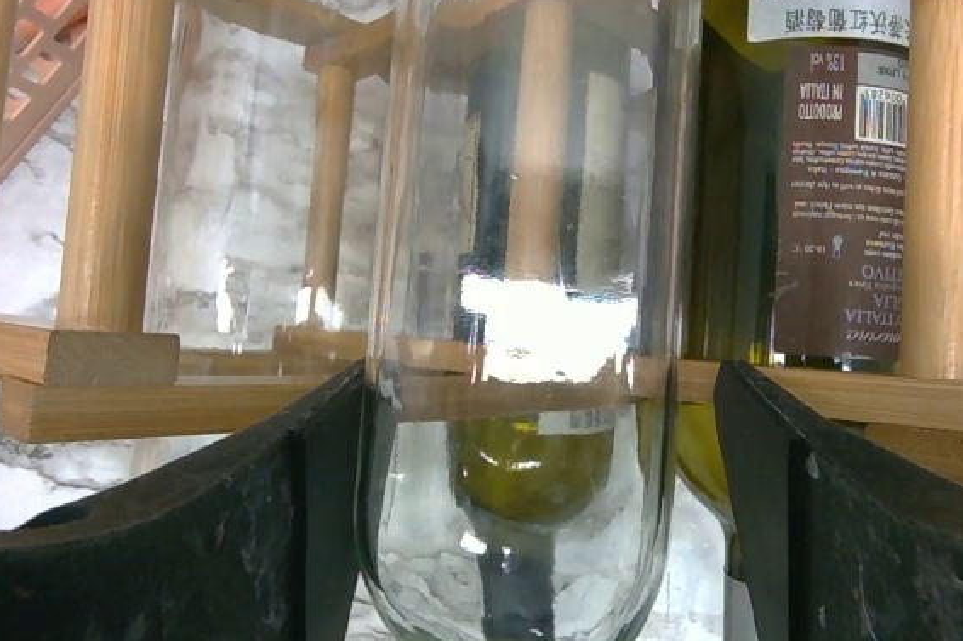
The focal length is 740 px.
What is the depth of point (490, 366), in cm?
12.3
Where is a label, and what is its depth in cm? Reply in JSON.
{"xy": [844, 102], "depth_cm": 18.2}
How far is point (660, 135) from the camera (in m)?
0.14
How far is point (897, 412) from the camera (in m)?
0.13
